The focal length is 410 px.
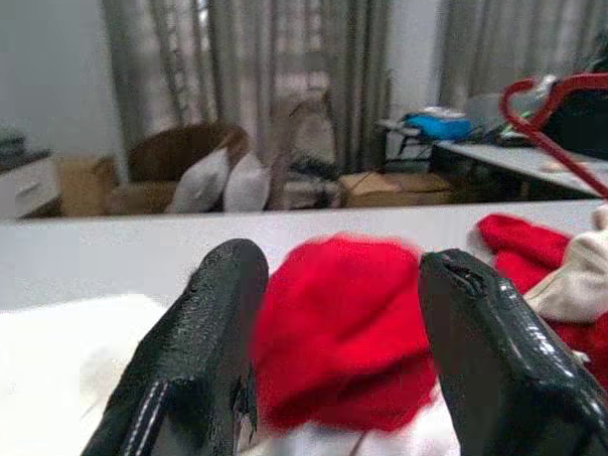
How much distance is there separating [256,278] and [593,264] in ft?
1.189

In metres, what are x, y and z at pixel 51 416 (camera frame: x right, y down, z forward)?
(-0.129, 0.097, 0.211)

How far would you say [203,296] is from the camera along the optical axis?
0.071 meters

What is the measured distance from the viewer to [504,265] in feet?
1.598

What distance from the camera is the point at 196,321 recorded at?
2.57 inches

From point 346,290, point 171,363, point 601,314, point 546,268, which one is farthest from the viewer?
point 546,268

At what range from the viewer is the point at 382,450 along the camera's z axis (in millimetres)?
195

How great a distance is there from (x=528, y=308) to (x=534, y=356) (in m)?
0.011

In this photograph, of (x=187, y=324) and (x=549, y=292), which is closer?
(x=187, y=324)

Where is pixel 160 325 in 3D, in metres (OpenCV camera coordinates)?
(-0.023, 0.016, 0.066)

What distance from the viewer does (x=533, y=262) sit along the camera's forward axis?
495 millimetres

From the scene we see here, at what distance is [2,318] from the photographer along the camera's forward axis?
1.152 ft

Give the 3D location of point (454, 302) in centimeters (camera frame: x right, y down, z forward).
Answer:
(2.9, 1.4, 7.8)

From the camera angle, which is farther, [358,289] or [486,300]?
[358,289]

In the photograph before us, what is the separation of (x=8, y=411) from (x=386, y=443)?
0.642ft

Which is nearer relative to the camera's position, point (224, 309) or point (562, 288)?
point (224, 309)

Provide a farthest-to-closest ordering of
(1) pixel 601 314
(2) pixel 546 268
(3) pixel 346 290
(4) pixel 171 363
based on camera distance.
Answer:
(2) pixel 546 268, (1) pixel 601 314, (3) pixel 346 290, (4) pixel 171 363

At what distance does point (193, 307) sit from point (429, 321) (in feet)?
0.171

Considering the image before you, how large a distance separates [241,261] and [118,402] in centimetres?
3.4

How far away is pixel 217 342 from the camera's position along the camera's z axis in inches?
2.49

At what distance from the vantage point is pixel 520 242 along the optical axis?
51.3cm

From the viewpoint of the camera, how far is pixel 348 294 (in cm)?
16.9

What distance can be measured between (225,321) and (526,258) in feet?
1.714
